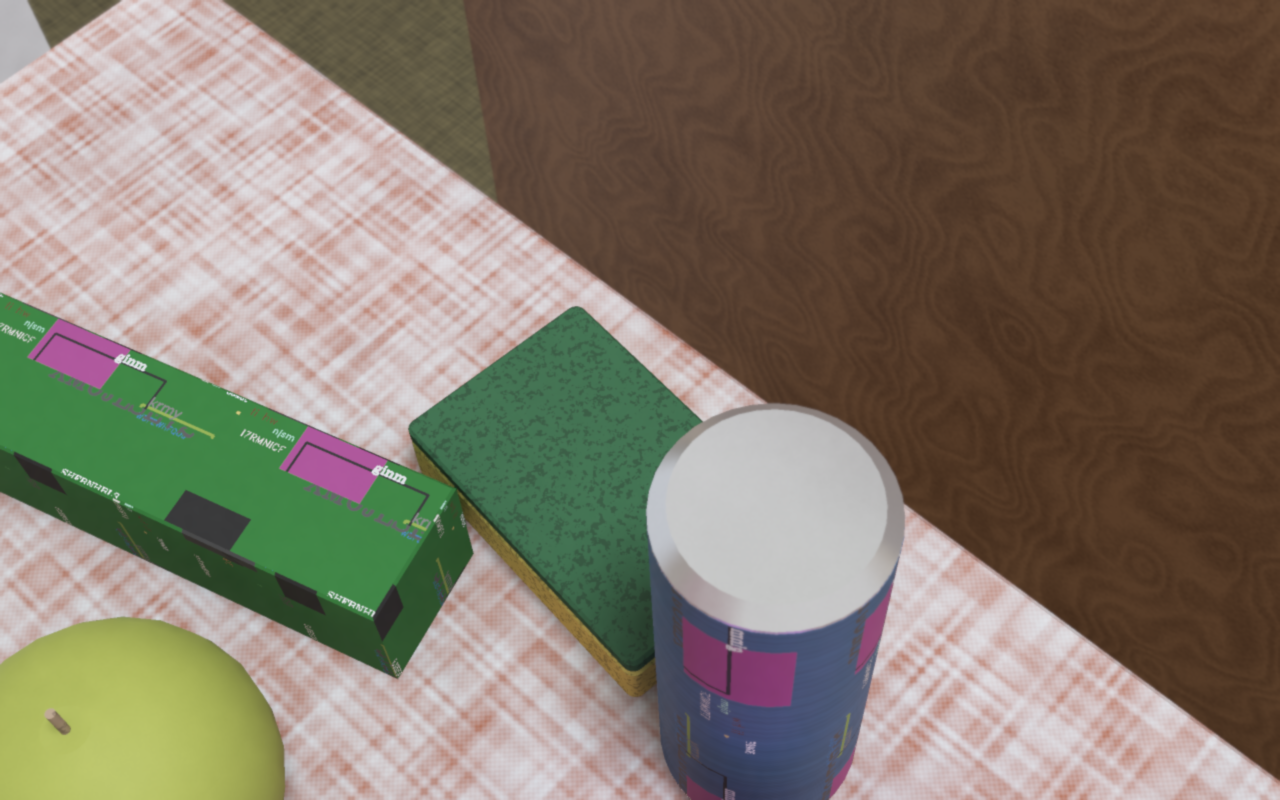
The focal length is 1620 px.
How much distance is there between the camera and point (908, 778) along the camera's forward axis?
0.43 m

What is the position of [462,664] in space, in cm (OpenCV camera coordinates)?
(-5.0, 7.5, 45.7)

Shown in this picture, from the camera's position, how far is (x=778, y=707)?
1.157 ft

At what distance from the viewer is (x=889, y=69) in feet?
1.91

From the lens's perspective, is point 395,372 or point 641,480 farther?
point 395,372

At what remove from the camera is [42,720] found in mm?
372

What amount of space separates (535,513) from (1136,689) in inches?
6.81

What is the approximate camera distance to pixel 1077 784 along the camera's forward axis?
0.43m

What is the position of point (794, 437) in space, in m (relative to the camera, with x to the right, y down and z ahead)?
(0.032, 0.008, 0.337)

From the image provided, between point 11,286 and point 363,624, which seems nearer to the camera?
point 363,624

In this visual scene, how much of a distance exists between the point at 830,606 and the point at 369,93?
5.117 feet

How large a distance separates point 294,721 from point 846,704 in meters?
0.17

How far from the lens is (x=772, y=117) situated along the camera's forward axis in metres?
0.66

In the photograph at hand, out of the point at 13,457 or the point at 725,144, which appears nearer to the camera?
the point at 13,457

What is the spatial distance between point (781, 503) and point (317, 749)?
181 mm

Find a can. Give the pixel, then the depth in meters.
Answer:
(769,599), 0.318 meters

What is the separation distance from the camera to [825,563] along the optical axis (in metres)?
0.32

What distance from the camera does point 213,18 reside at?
595 mm
